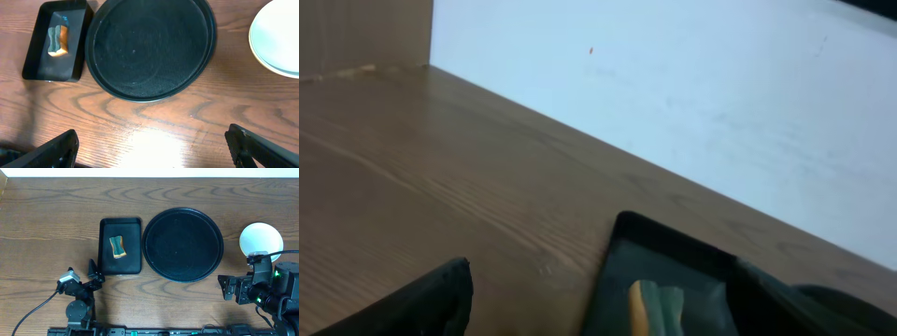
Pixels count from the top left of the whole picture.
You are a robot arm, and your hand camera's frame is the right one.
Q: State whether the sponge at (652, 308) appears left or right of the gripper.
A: right
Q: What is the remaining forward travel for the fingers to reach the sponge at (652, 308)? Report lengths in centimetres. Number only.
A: 13.0
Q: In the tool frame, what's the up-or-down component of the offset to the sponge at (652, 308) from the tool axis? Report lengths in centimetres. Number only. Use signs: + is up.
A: -17.5
